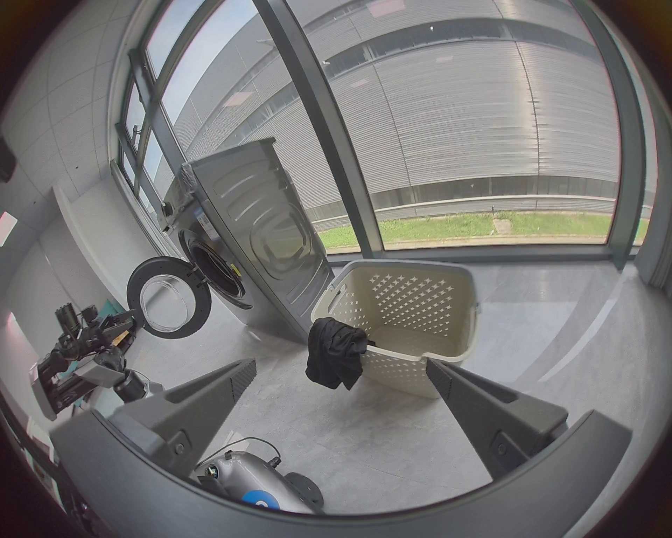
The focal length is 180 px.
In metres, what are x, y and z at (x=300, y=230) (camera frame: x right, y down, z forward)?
(-0.151, -0.158, 0.754)

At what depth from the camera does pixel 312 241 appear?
2.692 feet

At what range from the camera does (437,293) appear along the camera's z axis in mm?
475

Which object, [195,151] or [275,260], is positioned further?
[195,151]

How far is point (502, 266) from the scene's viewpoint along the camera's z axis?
0.706 meters

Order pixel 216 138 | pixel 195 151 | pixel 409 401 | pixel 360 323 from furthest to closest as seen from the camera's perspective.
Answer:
pixel 195 151 → pixel 216 138 → pixel 360 323 → pixel 409 401

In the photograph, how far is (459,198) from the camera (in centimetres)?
71.2

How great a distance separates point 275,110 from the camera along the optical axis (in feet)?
2.444

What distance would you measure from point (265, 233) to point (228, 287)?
1.439 ft

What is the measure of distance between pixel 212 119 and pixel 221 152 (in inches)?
38.10

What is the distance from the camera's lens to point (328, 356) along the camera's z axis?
1.214ft

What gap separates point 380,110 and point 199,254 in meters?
1.025

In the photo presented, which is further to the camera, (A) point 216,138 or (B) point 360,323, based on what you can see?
(A) point 216,138

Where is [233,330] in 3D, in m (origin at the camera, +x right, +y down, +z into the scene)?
(-0.704, 0.426, 1.120)

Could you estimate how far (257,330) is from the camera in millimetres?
1030

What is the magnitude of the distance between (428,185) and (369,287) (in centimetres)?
56.1

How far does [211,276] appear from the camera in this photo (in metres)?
0.816

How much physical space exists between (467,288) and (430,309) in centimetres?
17.4

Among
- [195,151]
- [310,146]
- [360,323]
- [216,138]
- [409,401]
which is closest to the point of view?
[409,401]

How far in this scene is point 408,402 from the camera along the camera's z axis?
1.564 ft

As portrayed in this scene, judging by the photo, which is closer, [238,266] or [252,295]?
[238,266]

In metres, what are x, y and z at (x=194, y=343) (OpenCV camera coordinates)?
(-1.140, 0.602, 1.173)

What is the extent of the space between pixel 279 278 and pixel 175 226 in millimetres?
501
